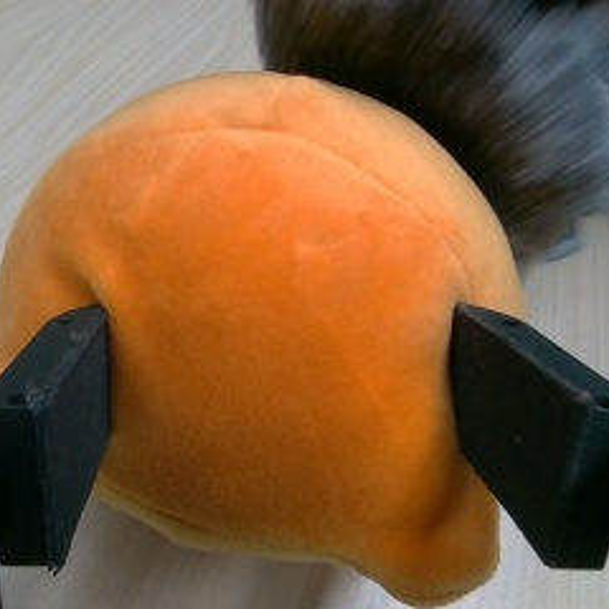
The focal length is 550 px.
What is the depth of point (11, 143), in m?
0.279
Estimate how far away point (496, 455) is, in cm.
8.1
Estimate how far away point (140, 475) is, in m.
0.094
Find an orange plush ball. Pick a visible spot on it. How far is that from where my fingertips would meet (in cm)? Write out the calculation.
Where the fingertips would meet: at (278, 341), depth ≈ 11.4 cm
Orange plush ball: at (270, 224), depth ≈ 8.6 cm
Ahead = object depth − fingertip depth = 8.6 − 11.4 = -2.8 cm
Right of the fingertips ≈ -0.4 cm
Down from the fingertips ≈ -2.0 cm
Total distance = √(ahead² + right² + down²) = √((-2.8)² + (-0.4)² + (-2.0)²) = 3.5 cm
